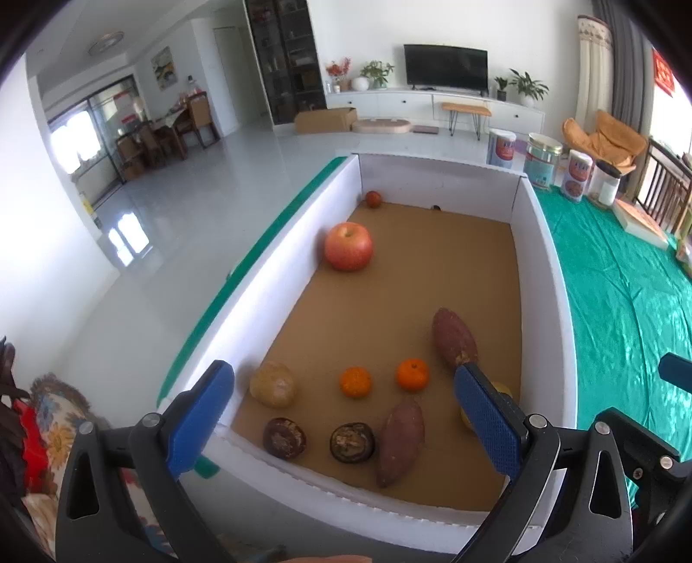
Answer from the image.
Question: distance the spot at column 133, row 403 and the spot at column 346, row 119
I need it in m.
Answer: distance from the spot at column 133, row 403 to the spot at column 346, row 119 is roughly 2.821 meters

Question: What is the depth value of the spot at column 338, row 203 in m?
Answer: The estimated depth of the spot at column 338, row 203 from the camera is 0.398 meters.

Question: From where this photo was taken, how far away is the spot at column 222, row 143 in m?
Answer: In this image, the depth of the spot at column 222, row 143 is roughly 3.127 meters.

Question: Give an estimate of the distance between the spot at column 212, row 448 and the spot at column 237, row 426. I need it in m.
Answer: The Euclidean distance from the spot at column 212, row 448 to the spot at column 237, row 426 measures 0.096 meters.

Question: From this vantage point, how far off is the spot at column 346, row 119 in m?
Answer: The photo places the spot at column 346, row 119 at a depth of 2.316 meters.

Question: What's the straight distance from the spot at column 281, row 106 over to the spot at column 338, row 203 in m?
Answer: Taking depth into account, the spot at column 281, row 106 and the spot at column 338, row 203 are 3.204 meters apart.

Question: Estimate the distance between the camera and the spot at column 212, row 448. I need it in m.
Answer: The distance from the camera to the spot at column 212, row 448 is 0.155 meters.

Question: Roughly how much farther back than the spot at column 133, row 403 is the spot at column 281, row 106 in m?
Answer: The extra depth of the spot at column 281, row 106 over the spot at column 133, row 403 is 1.867 meters.

